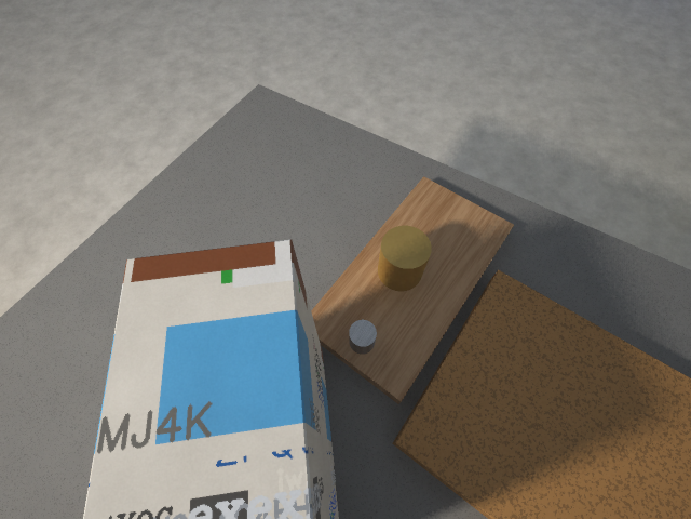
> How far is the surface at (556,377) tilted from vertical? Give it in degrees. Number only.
90
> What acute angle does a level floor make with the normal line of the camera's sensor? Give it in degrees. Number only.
62
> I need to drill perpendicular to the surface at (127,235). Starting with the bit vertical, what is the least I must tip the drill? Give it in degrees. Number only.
0
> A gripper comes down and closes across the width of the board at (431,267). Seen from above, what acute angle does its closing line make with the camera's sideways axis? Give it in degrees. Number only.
38
